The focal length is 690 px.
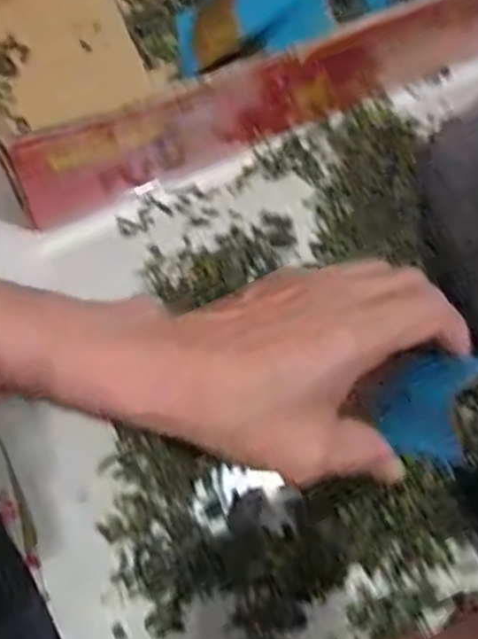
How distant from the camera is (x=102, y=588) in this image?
16.60 inches

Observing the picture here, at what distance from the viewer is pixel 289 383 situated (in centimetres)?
29.9

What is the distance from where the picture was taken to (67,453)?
0.428 meters

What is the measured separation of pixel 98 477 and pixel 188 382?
15.6 centimetres

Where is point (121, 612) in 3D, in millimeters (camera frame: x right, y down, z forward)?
(-66, 156, 421)

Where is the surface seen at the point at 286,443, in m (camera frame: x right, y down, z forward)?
(0.019, 0.049, 0.309)

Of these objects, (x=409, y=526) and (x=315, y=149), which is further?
(x=315, y=149)

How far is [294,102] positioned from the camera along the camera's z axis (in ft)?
1.563

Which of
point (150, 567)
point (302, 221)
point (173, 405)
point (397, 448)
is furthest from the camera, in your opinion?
point (302, 221)

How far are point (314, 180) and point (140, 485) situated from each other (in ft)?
0.736

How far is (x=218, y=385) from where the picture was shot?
30.0cm

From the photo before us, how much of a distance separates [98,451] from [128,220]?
5.67 inches

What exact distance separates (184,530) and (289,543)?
0.059 meters

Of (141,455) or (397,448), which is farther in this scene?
(141,455)

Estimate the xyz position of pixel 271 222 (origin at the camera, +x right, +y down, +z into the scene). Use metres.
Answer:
(0.022, -0.067, 0.468)

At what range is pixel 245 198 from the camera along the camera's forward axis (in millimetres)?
469

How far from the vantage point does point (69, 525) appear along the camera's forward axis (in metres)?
0.424

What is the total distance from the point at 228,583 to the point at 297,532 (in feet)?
0.155

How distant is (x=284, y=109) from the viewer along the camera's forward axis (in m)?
0.475

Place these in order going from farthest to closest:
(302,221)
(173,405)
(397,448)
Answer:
(302,221) > (397,448) > (173,405)

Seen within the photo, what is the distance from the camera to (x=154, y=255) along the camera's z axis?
1.496 feet

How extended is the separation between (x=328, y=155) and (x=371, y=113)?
1.87 inches
